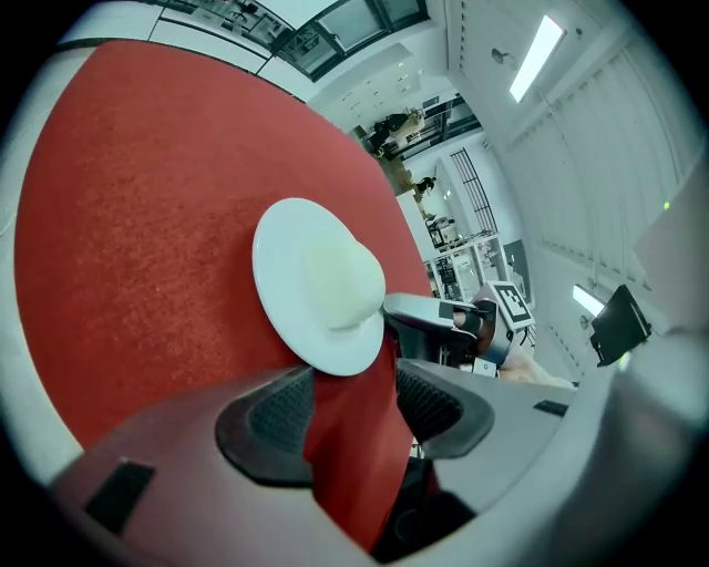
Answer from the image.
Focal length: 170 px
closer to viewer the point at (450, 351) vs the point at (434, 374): The point at (434, 374).
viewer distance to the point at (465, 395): 46 millimetres.
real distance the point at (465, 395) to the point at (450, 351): 123 millimetres.
